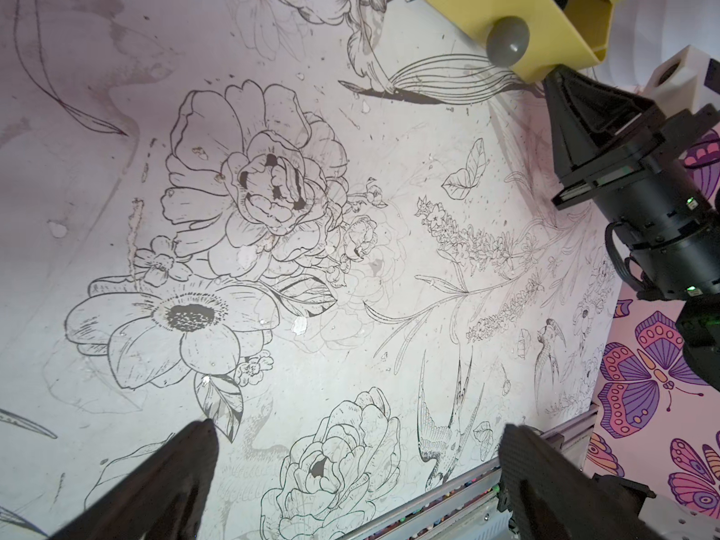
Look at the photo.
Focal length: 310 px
How distant is the grey knob from the gripper fingertips, in millimeters? Leave out the unit.
263
